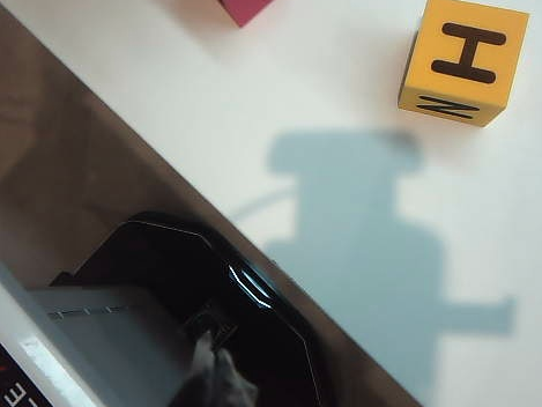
Before I pick it up, is the H-topped yellow block wider than 10 cm? (yes/no)
No
What depth would a depth sensor at the camera report for the H-topped yellow block? Reply in plain English.
The range from the camera to the H-topped yellow block is 26.1 cm.
